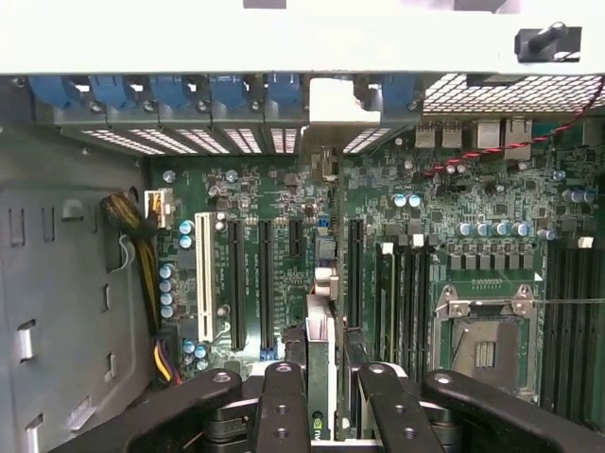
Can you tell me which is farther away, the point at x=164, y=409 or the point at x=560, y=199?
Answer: The point at x=560, y=199
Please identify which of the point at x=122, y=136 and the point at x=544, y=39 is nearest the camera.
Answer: The point at x=544, y=39
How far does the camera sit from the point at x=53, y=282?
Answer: 15.5 cm
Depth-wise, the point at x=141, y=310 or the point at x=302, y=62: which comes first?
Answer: The point at x=302, y=62
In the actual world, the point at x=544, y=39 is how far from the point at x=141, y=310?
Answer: 24.7 cm
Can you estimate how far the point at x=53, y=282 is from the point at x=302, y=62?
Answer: 13.5 cm
